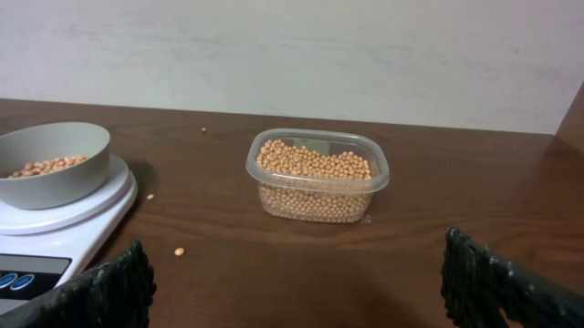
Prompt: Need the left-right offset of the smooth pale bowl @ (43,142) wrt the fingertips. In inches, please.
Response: left: 11.2 in

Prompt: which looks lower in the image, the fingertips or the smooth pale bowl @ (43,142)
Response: the fingertips

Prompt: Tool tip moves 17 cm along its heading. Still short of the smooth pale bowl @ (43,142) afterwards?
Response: yes

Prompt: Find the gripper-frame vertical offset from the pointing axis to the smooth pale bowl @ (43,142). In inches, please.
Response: down: 1.9 in

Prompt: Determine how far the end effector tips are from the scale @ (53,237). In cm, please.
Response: 29.2 cm

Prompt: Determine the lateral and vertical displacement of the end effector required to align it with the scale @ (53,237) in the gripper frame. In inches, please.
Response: left: 8.9 in; down: 4.3 in

